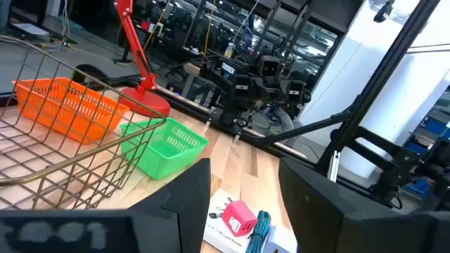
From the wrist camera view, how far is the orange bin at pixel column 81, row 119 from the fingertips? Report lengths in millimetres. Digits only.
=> 374
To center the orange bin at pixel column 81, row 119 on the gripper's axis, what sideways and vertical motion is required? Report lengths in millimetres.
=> left: 256 and down: 61
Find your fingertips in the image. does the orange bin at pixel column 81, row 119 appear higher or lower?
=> higher
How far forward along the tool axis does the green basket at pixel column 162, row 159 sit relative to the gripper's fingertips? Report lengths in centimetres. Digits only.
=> 22.7
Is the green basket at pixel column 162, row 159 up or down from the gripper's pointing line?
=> down
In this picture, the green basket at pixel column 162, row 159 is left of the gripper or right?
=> left
